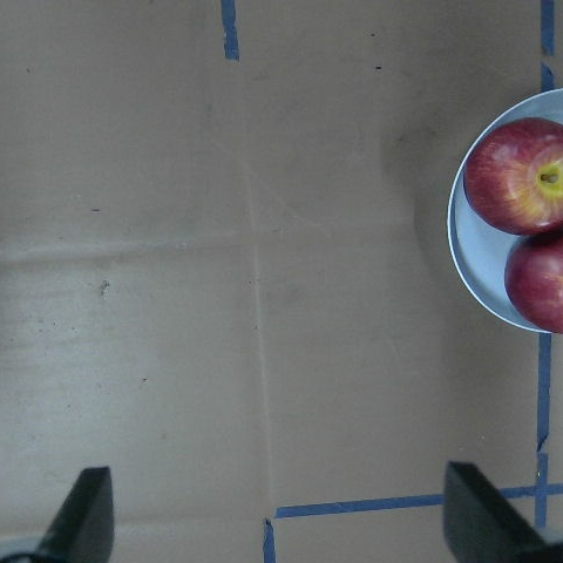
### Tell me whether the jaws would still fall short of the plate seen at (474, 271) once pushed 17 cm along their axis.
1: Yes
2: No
1: Yes

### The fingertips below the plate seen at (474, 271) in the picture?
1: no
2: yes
2: yes

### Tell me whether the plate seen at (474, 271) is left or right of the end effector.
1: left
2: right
2: right

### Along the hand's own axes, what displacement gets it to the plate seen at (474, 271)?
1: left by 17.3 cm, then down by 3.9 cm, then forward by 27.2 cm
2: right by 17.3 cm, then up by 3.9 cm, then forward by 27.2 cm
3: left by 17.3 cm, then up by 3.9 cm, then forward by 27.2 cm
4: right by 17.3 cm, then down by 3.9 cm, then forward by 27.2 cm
2: right by 17.3 cm, then up by 3.9 cm, then forward by 27.2 cm

